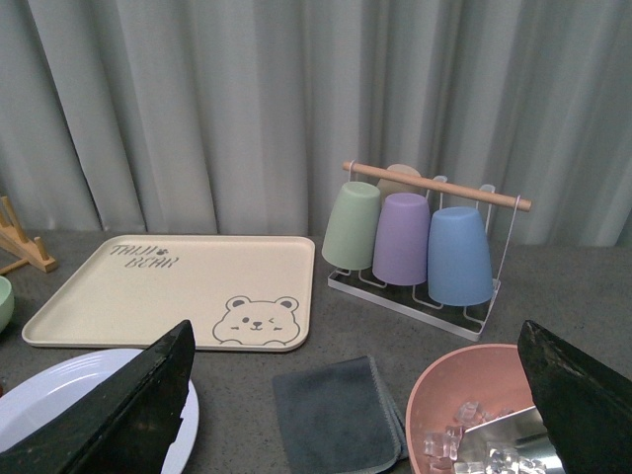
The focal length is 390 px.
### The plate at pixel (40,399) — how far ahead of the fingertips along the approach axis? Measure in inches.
8 in

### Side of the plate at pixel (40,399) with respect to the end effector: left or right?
Left

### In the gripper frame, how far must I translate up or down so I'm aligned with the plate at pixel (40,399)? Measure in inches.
Down by 11 in

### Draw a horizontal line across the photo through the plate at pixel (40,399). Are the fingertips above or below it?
Above

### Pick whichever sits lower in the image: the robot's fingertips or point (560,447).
Point (560,447)

